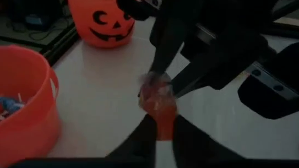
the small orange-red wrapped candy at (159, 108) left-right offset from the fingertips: left: 0.2 inches
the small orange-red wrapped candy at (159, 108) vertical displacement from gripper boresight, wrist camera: up: 0.5 inches
